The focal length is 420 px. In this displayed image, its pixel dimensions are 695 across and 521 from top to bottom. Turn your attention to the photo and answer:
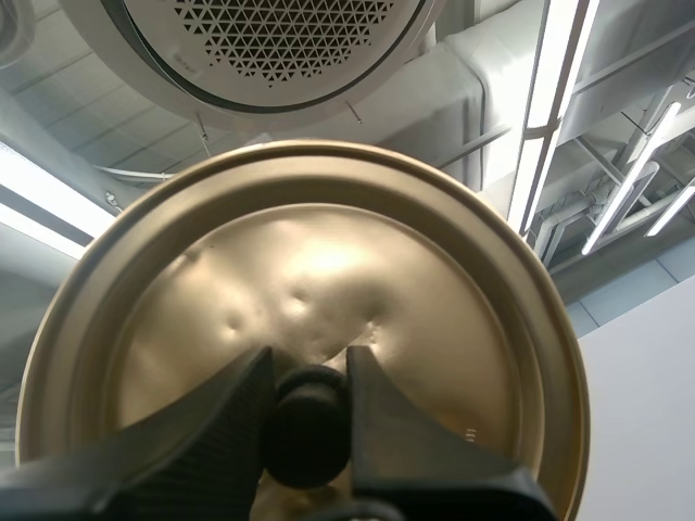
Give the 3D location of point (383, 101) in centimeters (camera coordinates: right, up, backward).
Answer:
(11.7, 64.9, -173.0)

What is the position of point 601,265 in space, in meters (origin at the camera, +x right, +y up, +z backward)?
(2.711, -0.066, -4.625)

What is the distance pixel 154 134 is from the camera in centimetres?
190.6

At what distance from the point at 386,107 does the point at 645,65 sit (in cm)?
132.8

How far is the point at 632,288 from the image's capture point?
4.479 meters

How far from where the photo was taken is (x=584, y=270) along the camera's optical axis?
4.655 metres

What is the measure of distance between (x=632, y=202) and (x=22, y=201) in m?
3.802

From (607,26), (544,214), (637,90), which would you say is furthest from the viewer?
(544,214)

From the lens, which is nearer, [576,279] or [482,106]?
[482,106]

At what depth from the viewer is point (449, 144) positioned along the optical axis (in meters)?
1.909

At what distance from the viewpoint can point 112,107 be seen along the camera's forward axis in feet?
5.721

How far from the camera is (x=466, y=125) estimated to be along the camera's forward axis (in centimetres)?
185.1

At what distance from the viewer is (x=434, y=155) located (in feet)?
6.309

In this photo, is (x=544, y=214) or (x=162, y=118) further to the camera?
(x=544, y=214)

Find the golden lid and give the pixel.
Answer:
[316, 272]

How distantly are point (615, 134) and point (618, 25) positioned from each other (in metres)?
1.638

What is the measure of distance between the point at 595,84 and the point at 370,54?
6.824 ft

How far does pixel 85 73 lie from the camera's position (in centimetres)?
160.7
